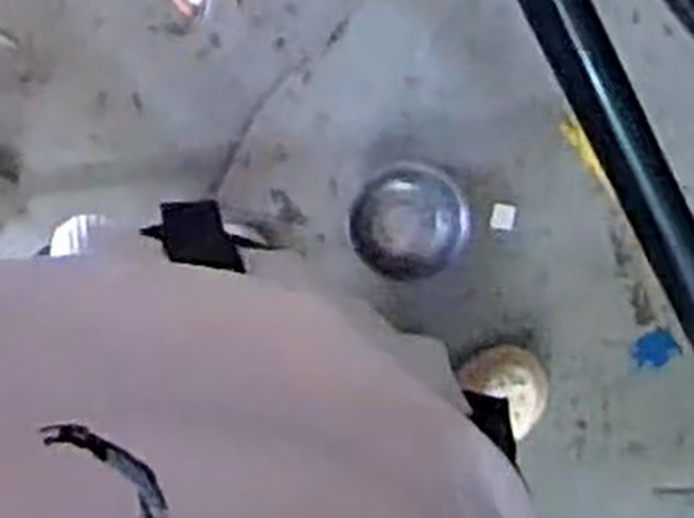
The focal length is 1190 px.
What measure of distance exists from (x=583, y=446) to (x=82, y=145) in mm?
688

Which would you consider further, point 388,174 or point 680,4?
point 388,174

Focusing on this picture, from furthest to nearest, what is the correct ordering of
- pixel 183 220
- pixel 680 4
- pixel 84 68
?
pixel 84 68
pixel 680 4
pixel 183 220

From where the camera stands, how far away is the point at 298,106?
1402 mm

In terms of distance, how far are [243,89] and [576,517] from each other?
65.1 cm

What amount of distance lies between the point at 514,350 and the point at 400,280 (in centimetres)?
16.0

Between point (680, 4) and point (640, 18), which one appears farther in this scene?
point (640, 18)

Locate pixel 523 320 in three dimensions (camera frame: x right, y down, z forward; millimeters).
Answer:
(211, 74, 1419)

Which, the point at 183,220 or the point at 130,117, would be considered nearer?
the point at 183,220

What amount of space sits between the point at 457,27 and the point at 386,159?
0.18 m

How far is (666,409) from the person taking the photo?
4.731ft

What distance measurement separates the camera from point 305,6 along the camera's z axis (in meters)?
1.39

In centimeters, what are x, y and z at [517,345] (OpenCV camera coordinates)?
(20.1, 10.2, 139.6)

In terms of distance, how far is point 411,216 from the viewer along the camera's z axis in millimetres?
1391

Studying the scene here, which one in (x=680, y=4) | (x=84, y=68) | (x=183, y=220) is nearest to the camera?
(x=183, y=220)

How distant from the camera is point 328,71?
1403 mm

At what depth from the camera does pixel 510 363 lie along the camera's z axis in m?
1.35

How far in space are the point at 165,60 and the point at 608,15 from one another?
20.70 inches

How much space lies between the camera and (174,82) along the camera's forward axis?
135.6cm

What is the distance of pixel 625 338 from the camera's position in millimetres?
1433

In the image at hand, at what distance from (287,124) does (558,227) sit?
13.60 inches

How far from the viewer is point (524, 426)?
1.36 metres

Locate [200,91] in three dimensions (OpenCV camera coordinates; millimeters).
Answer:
(-167, -193, 1368)
